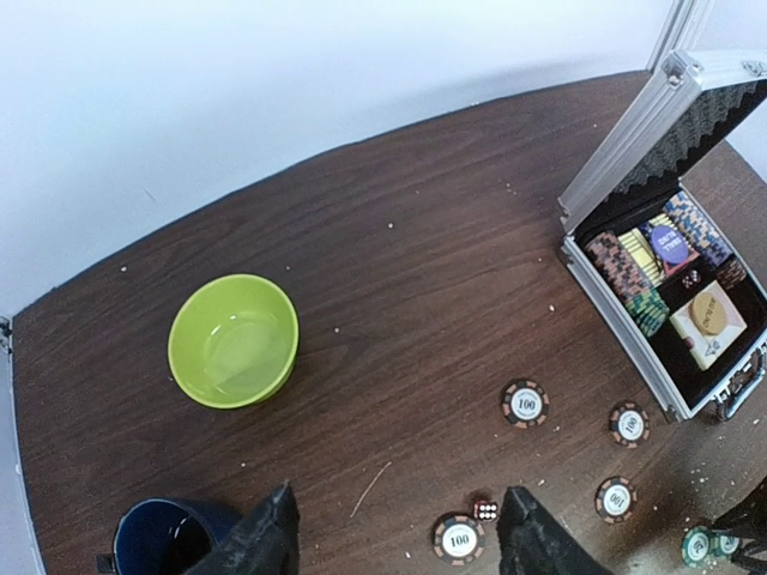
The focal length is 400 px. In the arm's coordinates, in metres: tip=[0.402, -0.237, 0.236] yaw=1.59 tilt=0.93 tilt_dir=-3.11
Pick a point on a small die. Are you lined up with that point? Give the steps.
Small die: at (485, 509)
Where the gripper would land, going straight down: (403, 504)
Error right in the image ≈ 0.064 m
Error up in the image ≈ -0.006 m
Image right, in the arm's axes = (cos(yaw), sin(yaw)) = (cos(1.59), sin(1.59)) = (-0.019, 1.000)
Image up, in the arm's axes = (-sin(yaw), cos(yaw)) = (-1.000, -0.019)
Move = error right · image right + error up · image up = 0.064 · (-0.019, 1.000) + (-0.006) · (-1.000, -0.019) = (0.005, 0.064) m
Goal = tip + move = (0.402, -0.237) + (0.005, 0.064) = (0.407, -0.173) m
Length of the move = √(0.005² + 0.064²) = 0.064 m
Lined up (within 0.02 m)? 0.064 ≥ 0.02, so no
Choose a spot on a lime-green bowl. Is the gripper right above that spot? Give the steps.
Lime-green bowl: at (233, 342)
Where the gripper would land, going straight down: (403, 504)
Error right in the image ≈ -0.151 m
Error up in the image ≈ 0.132 m
Image right, in the arm's axes = (cos(yaw), sin(yaw)) = (cos(1.59), sin(1.59)) = (-0.019, 1.000)
Image up, in the arm's axes = (-sin(yaw), cos(yaw)) = (-1.000, -0.019)
Move = error right · image right + error up · image up = -0.151 · (-0.019, 1.000) + 0.132 · (-1.000, -0.019) = (-0.129, -0.154) m
Goal = tip + move = (0.402, -0.237) + (-0.129, -0.154) = (0.273, -0.391) m
Length of the move = √((-0.129)² + (-0.154)²) = 0.201 m
Lined up (within 0.02 m)? 0.201 ≥ 0.02, so no
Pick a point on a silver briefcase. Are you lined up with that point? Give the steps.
Silver briefcase: at (672, 288)
Where the gripper would land, going straight down: (403, 504)
Error right in the image ≈ 0.285 m
Error up in the image ≈ 0.185 m
Image right, in the arm's axes = (cos(yaw), sin(yaw)) = (cos(1.59), sin(1.59)) = (-0.019, 1.000)
Image up, in the arm's axes = (-sin(yaw), cos(yaw)) = (-1.000, -0.019)
Move = error right · image right + error up · image up = 0.285 · (-0.019, 1.000) + 0.185 · (-1.000, -0.019) = (-0.190, 0.281) m
Goal = tip + move = (0.402, -0.237) + (-0.190, 0.281) = (0.212, 0.044) m
Length of the move = √((-0.190)² + 0.281²) = 0.339 m
Lined up (within 0.02 m)? 0.339 ≥ 0.02, so no
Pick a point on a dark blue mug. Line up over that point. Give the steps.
Dark blue mug: at (163, 536)
Where the gripper would land, going straight down: (403, 504)
Error right in the image ≈ -0.187 m
Error up in the image ≈ -0.044 m
Image right, in the arm's axes = (cos(yaw), sin(yaw)) = (cos(1.59), sin(1.59)) = (-0.019, 1.000)
Image up, in the arm's axes = (-sin(yaw), cos(yaw)) = (-1.000, -0.019)
Move = error right · image right + error up · image up = -0.187 · (-0.019, 1.000) + (-0.044) · (-1.000, -0.019) = (0.048, -0.186) m
Goal = tip + move = (0.402, -0.237) + (0.048, -0.186) = (0.450, -0.423) m
Length of the move = √(0.048² + (-0.186)²) = 0.192 m
Lined up to begin with (within 0.02 m)? 0.192 ≥ 0.02, so no
